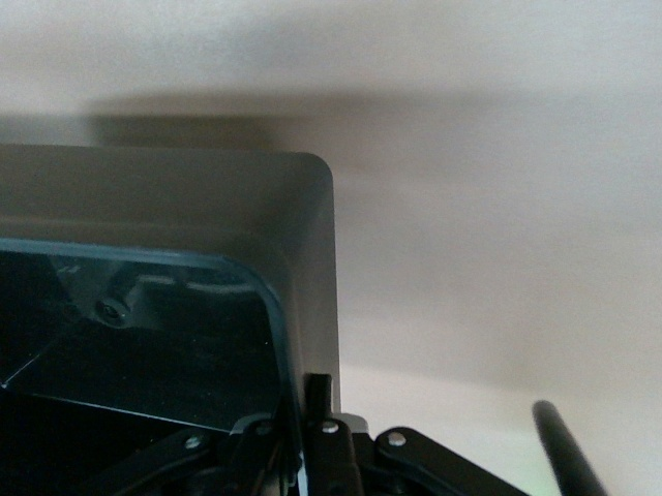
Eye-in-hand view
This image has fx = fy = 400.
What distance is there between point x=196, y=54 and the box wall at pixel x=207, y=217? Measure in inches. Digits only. 8.5
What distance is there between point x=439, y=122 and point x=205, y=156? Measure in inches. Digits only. 6.3
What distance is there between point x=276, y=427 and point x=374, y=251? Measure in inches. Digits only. 8.7
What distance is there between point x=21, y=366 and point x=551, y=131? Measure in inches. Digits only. 16.7
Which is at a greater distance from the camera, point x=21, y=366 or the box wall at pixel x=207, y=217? point x=21, y=366
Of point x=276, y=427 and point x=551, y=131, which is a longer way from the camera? point x=551, y=131
